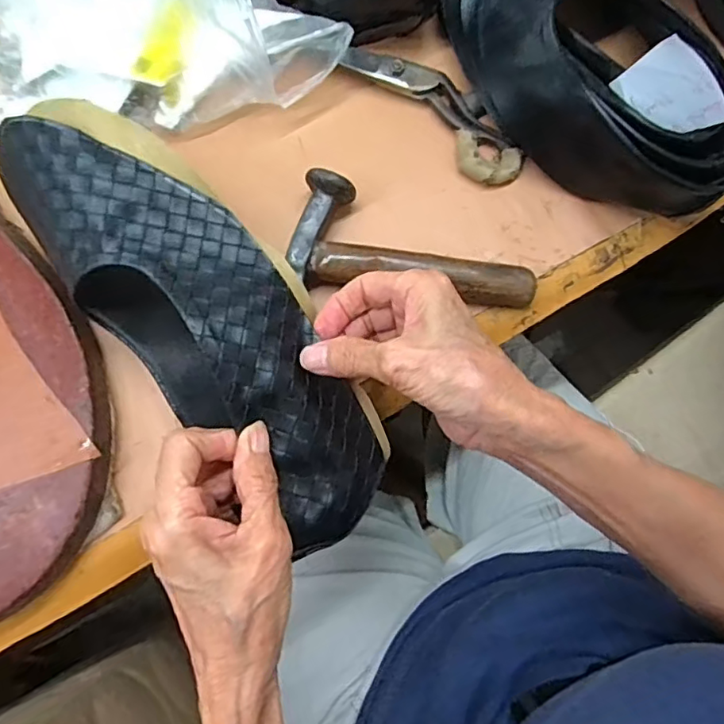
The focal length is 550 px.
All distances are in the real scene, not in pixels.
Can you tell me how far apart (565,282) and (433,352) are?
0.499 ft

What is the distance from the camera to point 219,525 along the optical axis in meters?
0.26

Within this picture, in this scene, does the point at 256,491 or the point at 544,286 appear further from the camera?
the point at 544,286

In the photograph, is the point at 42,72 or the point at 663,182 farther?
the point at 42,72

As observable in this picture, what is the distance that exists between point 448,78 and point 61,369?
305 millimetres

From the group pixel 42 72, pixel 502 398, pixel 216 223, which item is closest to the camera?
pixel 502 398

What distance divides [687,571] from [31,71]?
48.2cm

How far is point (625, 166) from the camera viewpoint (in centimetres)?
30.5

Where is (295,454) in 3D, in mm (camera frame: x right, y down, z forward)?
(-33, 45, 291)

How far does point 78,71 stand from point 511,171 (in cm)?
29.0

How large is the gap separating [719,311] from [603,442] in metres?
0.45

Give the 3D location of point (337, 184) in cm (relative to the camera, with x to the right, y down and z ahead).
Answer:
(-1.4, -11.0, 33.3)

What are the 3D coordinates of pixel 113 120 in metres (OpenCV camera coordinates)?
(-0.129, -0.127, 0.286)

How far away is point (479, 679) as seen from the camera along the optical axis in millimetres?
313

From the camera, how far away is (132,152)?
28.4 cm

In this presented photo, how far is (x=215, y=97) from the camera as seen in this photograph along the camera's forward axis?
1.181 feet

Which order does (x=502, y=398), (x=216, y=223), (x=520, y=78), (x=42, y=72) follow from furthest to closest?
(x=42, y=72), (x=520, y=78), (x=216, y=223), (x=502, y=398)

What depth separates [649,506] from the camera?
0.25 metres

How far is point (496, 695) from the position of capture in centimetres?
30.9

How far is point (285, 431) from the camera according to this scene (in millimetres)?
288

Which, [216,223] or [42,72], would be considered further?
[42,72]

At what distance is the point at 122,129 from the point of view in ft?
0.94

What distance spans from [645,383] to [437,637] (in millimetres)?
369
